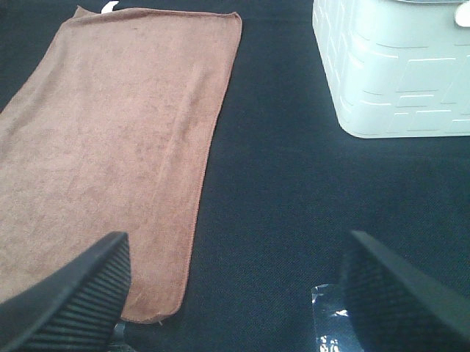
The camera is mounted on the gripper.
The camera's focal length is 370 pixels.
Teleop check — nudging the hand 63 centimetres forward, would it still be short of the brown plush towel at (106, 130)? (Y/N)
N

